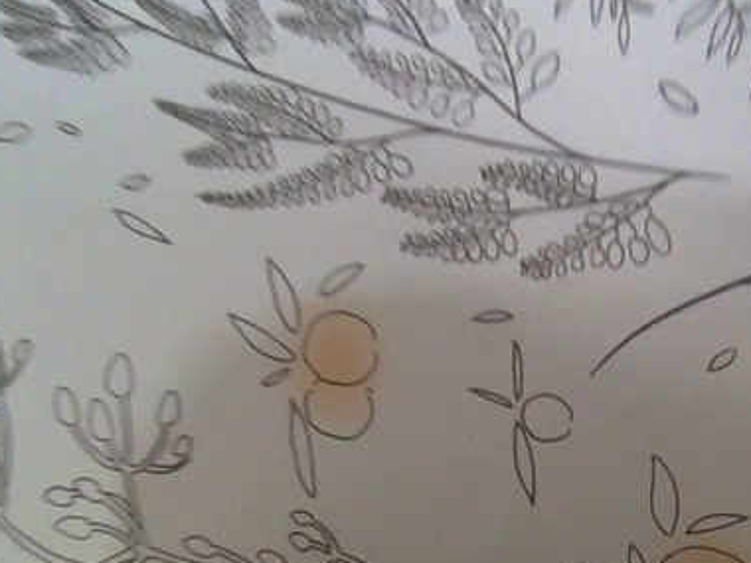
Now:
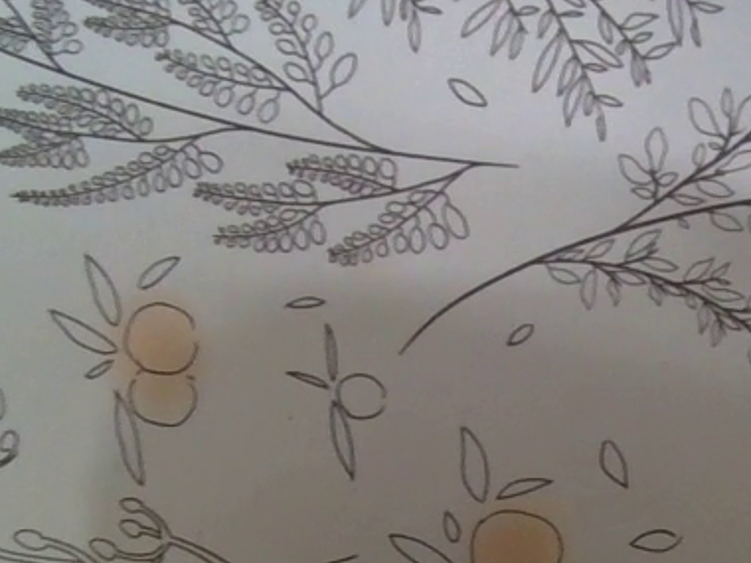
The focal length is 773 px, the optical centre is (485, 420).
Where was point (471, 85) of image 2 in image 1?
[683, 89]
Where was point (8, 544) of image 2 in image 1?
[178, 549]
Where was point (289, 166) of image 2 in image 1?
[482, 172]
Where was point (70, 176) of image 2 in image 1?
[256, 178]
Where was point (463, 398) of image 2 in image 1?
[656, 424]
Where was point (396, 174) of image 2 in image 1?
[596, 183]
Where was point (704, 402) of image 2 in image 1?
out of view
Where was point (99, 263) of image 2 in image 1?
[281, 268]
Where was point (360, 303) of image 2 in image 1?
[551, 319]
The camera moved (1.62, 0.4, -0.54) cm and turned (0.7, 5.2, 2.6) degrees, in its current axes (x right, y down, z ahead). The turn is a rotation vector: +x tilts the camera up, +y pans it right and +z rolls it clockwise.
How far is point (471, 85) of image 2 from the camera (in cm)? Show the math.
In image 1: (683, 89)
Lens distortion: small
Without the rotation = (683, 89) rotated by (-0.7, -5.2, -2.6) degrees = (594, 99)
Parallax in x = 594 - 471 = 123 px
Pixels from centre = 594 - 485 = 109 px
Depth = (focal length × move right - pixels from centre × move ahead) / parallax = (773 × 1.62 - 109 × (-0.54)) / 123 = (1252.26 - (-58.86)) / 123 = 1311.12 / 123 = 10.7 cm
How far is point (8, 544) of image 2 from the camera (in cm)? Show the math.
In image 1: (178, 549)
Lens distortion: small
Without the rotation = (178, 549) rotated by (-0.7, -5.2, -2.6) degrees = (99, 580)
Parallax in x = 99 - 8 = 91 px
Pixels from centre = 99 - 485 = -386 px
Depth = (focal length × move right - pixels from centre × move ahead) / parallax = (773 × 1.62 - (-386) × (-0.54)) / 91 = (1252.26 - 208.44) / 91 = 1043.82 / 91 = 11.5 cm
